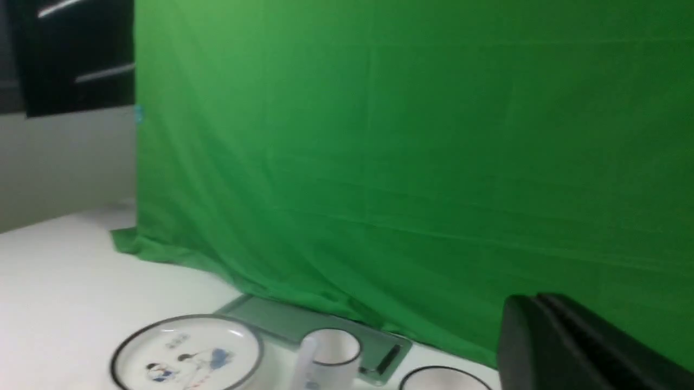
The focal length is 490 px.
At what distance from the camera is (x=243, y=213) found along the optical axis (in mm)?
860

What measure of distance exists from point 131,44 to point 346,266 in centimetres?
72.8

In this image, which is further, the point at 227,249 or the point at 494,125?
the point at 227,249

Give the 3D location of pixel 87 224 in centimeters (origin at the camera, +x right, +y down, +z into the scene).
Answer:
(-58.9, 4.5, 108.0)

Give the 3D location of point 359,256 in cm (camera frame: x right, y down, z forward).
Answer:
(0.4, 8.2, 76.9)

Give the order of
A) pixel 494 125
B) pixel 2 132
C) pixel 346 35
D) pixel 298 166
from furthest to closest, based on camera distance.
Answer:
pixel 2 132
pixel 298 166
pixel 346 35
pixel 494 125

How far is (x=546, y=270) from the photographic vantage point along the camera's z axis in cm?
64.5

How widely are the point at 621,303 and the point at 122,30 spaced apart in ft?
3.65

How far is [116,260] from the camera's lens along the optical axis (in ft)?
3.04

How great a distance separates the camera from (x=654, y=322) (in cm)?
60.1

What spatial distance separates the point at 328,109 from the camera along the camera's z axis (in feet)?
2.44

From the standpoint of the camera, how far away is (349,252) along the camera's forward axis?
777 millimetres

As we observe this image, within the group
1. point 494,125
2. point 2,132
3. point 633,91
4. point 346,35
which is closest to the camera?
point 633,91

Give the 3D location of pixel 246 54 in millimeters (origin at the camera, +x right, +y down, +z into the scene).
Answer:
(-179, -242, 797)

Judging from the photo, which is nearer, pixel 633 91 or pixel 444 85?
pixel 633 91

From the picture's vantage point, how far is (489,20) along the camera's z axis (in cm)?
61.6

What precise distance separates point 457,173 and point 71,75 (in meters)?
0.92

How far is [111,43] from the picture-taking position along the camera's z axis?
3.654 feet

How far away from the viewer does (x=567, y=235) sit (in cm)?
62.5

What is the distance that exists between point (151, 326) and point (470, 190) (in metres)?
0.48

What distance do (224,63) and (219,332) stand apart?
1.427ft

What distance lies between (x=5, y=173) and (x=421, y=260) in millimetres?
1368

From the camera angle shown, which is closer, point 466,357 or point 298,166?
point 466,357
